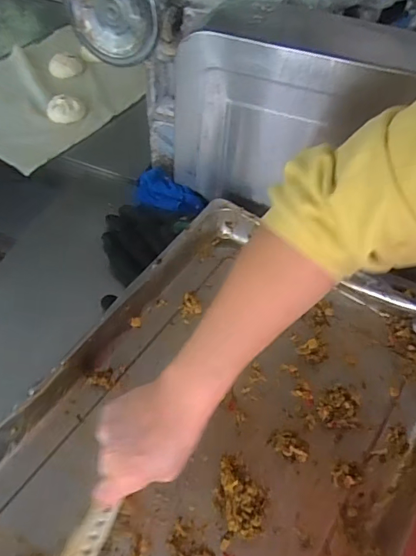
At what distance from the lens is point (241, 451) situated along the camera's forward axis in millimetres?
502

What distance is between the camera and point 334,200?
0.309 meters

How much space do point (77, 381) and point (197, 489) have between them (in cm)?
18.2

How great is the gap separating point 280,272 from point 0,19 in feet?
5.130

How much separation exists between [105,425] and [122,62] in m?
0.547

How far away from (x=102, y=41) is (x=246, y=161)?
10.97 inches

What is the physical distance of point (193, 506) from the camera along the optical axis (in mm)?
470

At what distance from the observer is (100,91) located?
1.026m

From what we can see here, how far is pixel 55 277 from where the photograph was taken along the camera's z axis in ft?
2.143

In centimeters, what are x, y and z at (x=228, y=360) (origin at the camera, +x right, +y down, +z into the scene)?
(1.6, 6.8, 37.0)

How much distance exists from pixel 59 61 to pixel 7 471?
0.932m

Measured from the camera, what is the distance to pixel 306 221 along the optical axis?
336 mm

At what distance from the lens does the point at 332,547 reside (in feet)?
1.503

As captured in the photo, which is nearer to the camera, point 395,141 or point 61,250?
point 395,141

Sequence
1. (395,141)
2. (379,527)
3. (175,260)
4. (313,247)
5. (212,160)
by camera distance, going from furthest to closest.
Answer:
(212,160), (175,260), (379,527), (313,247), (395,141)

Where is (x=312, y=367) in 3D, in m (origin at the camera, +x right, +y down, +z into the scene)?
(0.130, 0.112, 0.569)

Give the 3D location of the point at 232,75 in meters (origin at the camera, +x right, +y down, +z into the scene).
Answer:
(0.030, -0.247, 0.542)

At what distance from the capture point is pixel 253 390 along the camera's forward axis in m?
0.546

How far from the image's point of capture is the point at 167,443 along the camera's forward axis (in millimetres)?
356

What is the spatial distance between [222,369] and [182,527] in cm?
20.0

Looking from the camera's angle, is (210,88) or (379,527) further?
(210,88)

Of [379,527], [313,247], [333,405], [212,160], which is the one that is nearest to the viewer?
[313,247]

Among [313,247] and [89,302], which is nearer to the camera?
[313,247]
